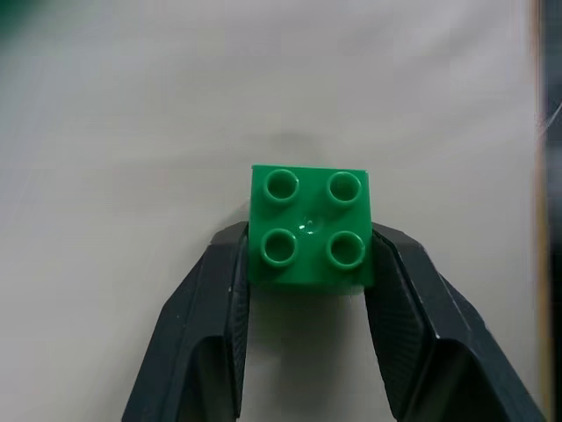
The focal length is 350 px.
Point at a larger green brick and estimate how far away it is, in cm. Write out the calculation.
Position in the image: (311, 232)
Opposite edges: (250, 226), (371, 233)
Size in pixels = sqrt((371 - 250)^2 + (233 - 226)^2) = 121 px
True size: about 3.1 cm
Depth = focal length * true size / size in pixels = 350 * 3.1 / 121 = 9.0 cm
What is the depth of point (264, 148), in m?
0.123
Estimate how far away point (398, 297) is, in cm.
7.1
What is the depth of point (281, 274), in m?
0.087
